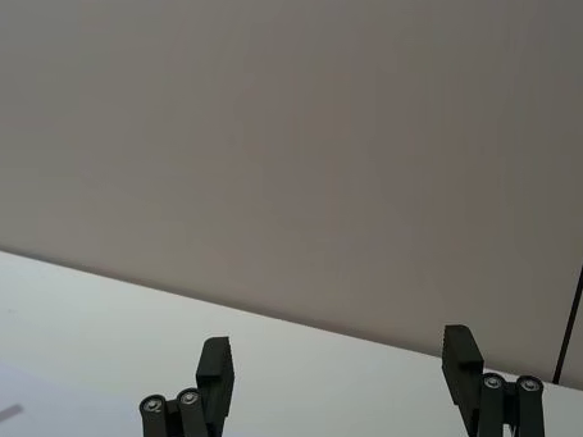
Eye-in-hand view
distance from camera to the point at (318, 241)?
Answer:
Looks like 48.0 cm.
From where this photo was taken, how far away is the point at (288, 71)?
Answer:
It's 44.5 cm away.
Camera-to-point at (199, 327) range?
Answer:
49.1 cm.
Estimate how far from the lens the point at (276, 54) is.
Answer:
Estimated at 44.5 cm.
